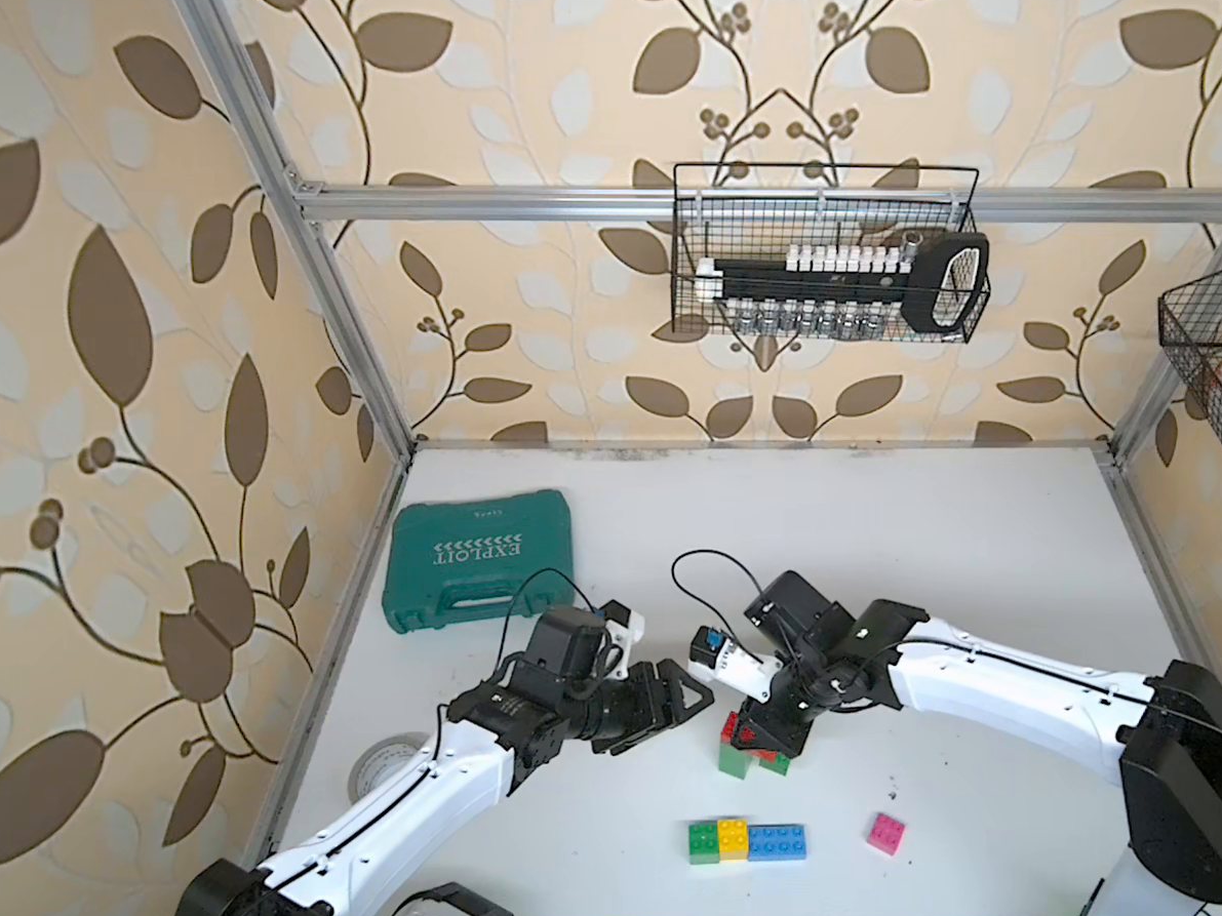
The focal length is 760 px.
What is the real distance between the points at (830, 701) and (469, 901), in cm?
37.3
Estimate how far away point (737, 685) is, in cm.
75.3
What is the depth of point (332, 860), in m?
0.457
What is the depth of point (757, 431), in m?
1.249
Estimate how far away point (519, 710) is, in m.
0.619
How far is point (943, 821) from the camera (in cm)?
85.2
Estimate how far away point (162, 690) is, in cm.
75.6
